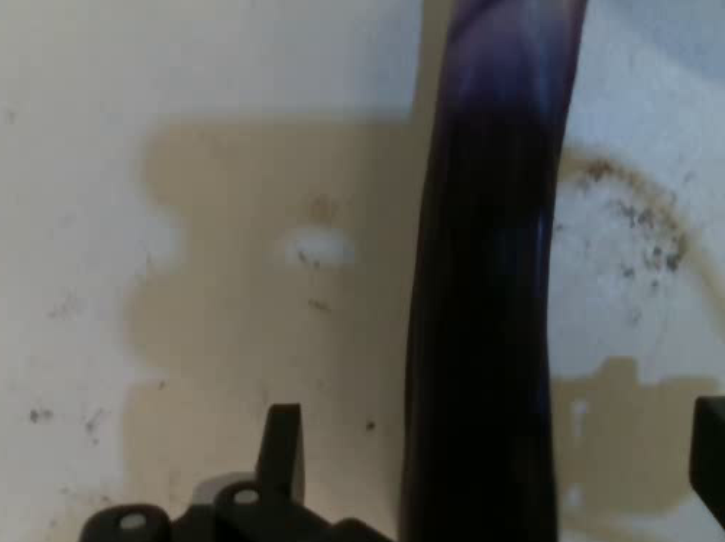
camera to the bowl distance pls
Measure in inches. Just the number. Can't see any bowl.
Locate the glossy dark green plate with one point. Not in the image.
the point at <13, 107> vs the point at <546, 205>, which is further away point at <13, 107>
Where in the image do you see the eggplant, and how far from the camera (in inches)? <489, 289>, 7.3 inches
